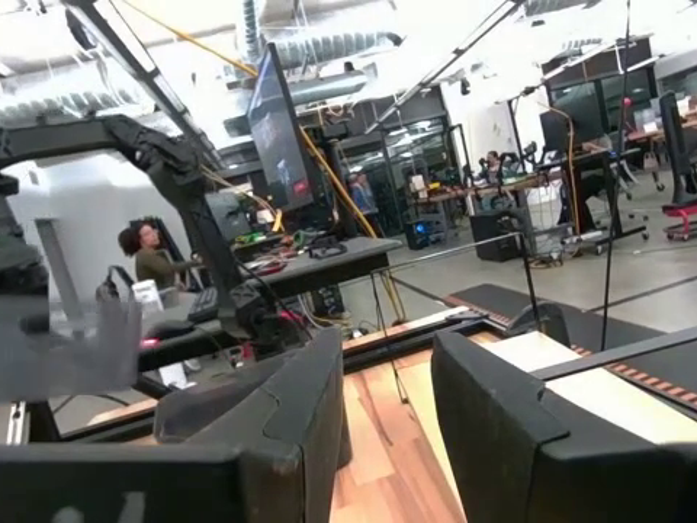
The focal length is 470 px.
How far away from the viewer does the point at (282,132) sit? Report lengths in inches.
49.1 in

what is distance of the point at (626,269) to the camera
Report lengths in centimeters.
364.3 cm

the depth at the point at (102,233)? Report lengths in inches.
172.8 in

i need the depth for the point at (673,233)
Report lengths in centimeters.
405.9 cm

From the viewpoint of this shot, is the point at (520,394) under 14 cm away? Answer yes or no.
yes

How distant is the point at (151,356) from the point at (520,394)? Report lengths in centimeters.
111.5 cm

